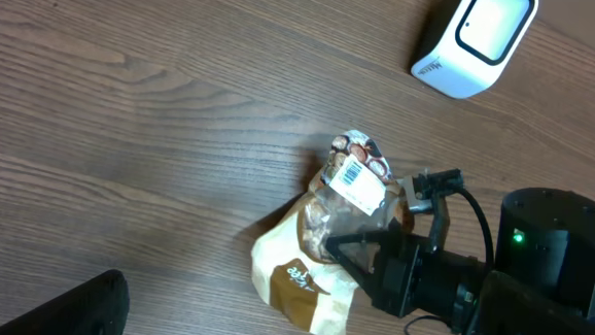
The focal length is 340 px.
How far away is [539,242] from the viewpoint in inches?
8.10

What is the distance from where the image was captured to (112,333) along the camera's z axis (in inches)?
3.50

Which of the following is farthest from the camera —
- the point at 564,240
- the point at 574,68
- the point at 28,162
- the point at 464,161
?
the point at 574,68

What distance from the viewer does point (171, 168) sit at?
0.341m

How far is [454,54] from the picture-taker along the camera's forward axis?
36.9cm

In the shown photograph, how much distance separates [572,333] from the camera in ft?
0.209

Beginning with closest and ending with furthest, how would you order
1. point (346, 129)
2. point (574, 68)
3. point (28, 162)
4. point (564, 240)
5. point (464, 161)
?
point (564, 240), point (28, 162), point (346, 129), point (464, 161), point (574, 68)

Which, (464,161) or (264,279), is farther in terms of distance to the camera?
(464,161)

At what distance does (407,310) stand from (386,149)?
0.198m

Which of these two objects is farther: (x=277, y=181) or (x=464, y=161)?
(x=464, y=161)

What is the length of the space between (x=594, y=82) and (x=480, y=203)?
29.3 centimetres

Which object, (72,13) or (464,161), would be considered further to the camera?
(464,161)

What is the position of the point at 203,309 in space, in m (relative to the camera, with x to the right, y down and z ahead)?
(-0.098, 0.148, 0.345)

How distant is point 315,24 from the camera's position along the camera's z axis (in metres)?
0.390

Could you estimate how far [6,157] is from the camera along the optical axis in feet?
0.990

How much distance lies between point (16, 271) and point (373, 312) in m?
0.363

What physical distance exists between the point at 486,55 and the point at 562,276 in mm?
264

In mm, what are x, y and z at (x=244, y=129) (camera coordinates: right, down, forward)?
(-57, -41, 363)

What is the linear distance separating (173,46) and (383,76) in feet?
0.800

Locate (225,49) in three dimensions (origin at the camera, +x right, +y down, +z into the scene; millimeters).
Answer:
(-77, -126, 360)

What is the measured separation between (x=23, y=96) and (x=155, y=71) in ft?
0.386

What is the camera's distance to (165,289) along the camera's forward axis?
1.102ft

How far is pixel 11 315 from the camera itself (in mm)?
299
